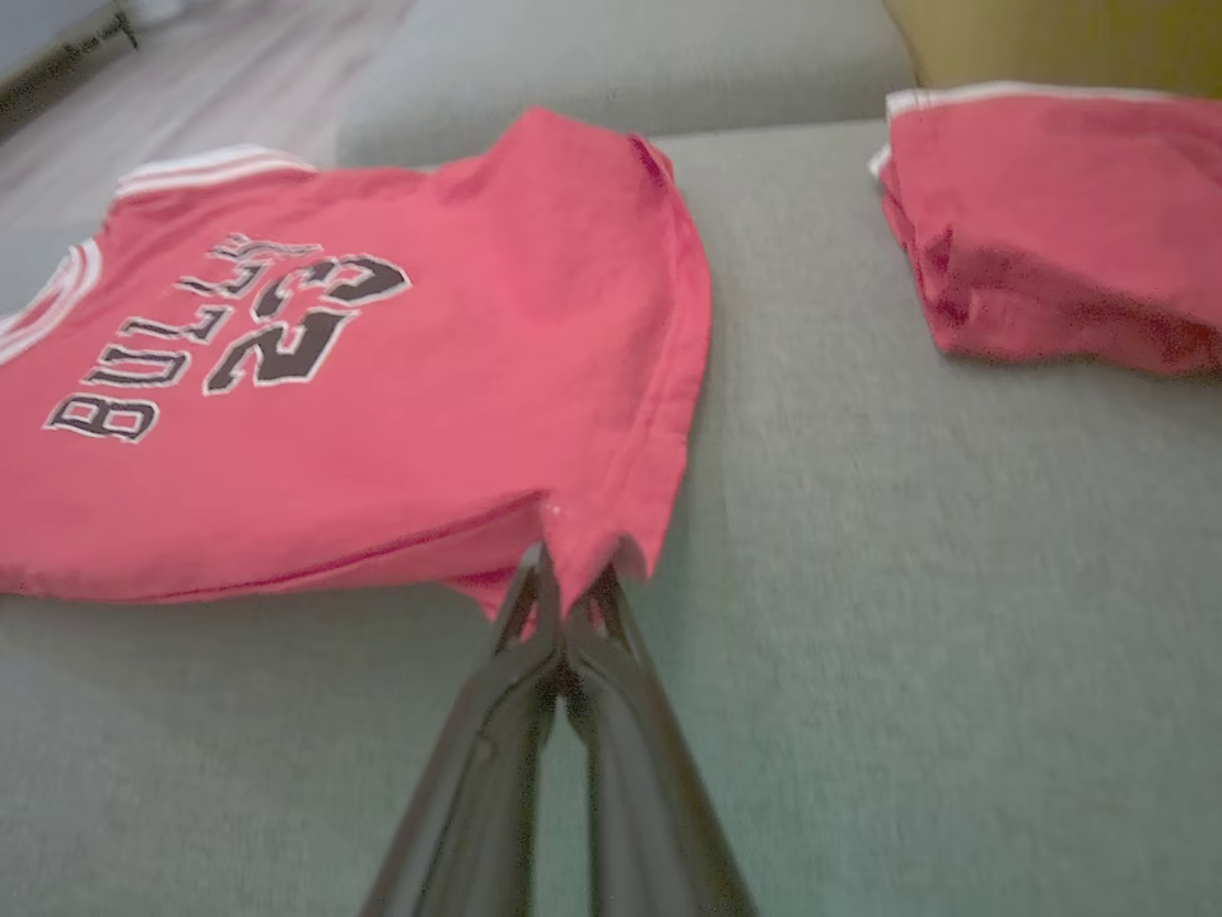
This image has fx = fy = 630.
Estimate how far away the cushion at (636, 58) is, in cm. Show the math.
Physical size ≈ 50.4 cm
Opposite edges: (357, 88), (897, 32)
Size in the image = sqrt((897 - 357)^2 + (88 - 32)^2) = 543 px
Depth = focal length * physical size / size in the image = 630 * 50.4 / 543 = 58.5 cm
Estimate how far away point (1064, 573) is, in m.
0.176
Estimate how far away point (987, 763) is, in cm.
15.4
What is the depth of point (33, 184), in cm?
165.6
